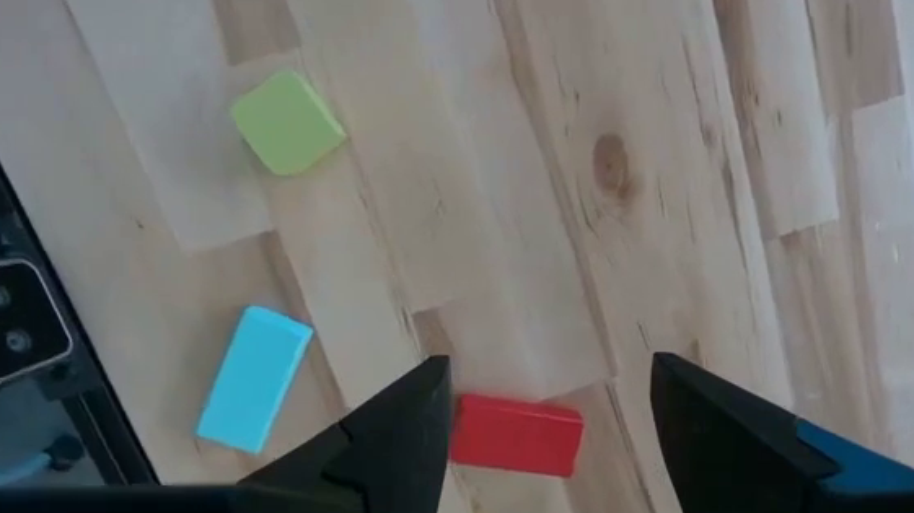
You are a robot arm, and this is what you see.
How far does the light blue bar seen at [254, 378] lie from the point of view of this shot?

~23.4 cm

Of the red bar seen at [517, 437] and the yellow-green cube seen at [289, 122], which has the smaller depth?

The yellow-green cube

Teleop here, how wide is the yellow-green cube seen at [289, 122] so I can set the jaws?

~3.3 cm

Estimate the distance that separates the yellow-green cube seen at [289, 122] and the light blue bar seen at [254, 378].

~11.2 cm

